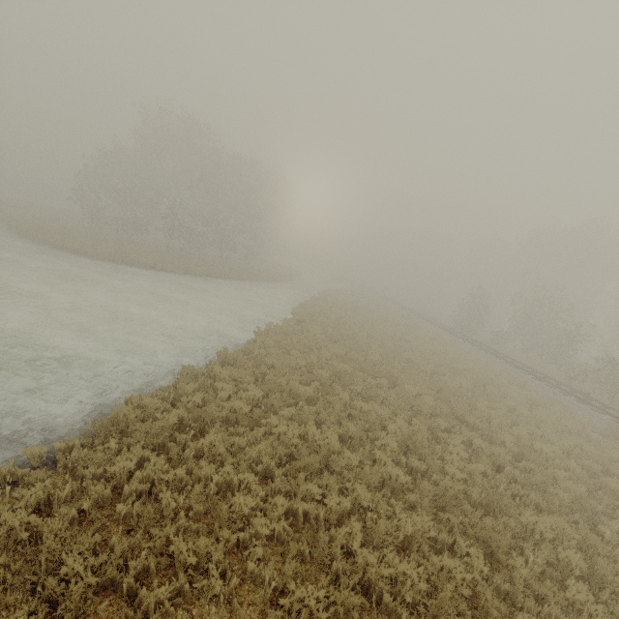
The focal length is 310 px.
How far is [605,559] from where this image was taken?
661 centimetres

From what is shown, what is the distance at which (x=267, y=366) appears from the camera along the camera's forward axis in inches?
487

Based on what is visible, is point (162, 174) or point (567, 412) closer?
point (567, 412)

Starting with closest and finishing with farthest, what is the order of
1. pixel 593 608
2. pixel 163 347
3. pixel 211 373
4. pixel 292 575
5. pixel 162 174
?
pixel 292 575 → pixel 593 608 → pixel 211 373 → pixel 163 347 → pixel 162 174

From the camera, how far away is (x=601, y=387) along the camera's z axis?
21.2m

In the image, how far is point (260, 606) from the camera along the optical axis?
4387 millimetres

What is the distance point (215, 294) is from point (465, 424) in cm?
1942

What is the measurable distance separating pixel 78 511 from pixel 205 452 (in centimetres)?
225

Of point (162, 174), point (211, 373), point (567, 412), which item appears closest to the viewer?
point (211, 373)

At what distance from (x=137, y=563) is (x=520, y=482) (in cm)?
968

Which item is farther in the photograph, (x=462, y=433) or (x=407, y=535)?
(x=462, y=433)

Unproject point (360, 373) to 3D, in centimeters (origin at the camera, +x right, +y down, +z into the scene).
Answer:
(226, 287, 1380)

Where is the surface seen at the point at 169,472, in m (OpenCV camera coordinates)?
(-2.58, 3.01, 5.71)

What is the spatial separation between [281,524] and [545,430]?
12.8 metres

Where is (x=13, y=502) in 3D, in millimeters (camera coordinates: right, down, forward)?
(-4449, 2896, 4645)

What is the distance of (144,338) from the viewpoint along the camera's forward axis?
13.0 meters

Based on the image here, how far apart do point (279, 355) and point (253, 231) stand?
106ft

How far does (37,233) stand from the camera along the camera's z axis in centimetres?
2728

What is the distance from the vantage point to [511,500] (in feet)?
26.0

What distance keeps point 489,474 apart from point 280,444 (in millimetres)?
5902

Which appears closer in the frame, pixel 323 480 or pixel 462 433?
pixel 323 480
